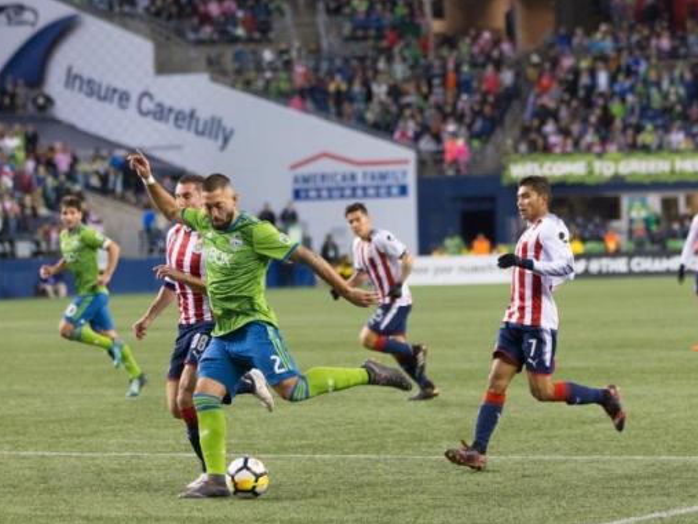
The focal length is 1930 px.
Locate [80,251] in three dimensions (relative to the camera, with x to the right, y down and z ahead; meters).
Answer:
(-3.11, -0.12, 22.36)

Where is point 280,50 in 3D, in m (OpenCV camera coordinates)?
(-2.23, -6.84, 62.52)

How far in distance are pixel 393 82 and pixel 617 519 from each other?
171ft

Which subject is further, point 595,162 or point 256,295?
point 595,162

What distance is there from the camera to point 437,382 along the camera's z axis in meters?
21.7

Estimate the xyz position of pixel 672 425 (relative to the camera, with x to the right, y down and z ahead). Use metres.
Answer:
(2.70, 1.36, 16.14)

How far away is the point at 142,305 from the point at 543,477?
104 feet

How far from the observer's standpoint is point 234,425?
56.0ft

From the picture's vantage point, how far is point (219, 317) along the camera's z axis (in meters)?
12.4

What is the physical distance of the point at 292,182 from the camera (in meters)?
61.4

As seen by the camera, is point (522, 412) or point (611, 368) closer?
point (522, 412)

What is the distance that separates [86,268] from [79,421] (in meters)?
4.93

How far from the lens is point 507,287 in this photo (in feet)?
168

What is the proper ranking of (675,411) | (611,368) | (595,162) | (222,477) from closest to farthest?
(222,477) < (675,411) < (611,368) < (595,162)

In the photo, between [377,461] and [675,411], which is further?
[675,411]

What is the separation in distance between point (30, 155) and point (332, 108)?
1021 centimetres

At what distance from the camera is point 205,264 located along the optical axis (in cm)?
1259

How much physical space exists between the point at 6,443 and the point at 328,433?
2.65 m

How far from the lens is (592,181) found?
6038 centimetres

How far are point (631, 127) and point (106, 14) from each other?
17.3m

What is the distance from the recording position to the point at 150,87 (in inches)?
2464

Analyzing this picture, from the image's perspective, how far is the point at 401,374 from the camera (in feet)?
42.9

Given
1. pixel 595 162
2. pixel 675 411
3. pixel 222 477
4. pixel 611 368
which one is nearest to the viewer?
pixel 222 477
